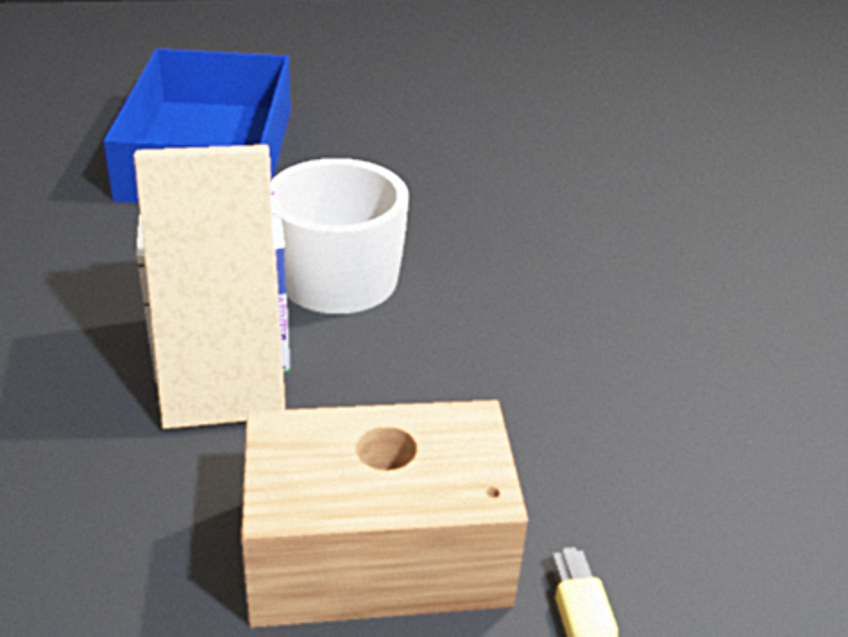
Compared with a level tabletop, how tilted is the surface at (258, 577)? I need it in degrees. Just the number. 90
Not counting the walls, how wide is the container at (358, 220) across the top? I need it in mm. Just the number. 62
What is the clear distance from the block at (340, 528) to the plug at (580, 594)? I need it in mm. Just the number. 16
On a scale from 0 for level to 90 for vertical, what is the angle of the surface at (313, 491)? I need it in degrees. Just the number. 0
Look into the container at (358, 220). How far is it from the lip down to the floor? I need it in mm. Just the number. 50
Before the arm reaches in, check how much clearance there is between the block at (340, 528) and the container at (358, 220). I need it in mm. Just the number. 119
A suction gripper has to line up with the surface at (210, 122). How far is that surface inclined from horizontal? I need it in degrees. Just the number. 0
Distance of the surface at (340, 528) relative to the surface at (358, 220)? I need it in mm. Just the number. 244
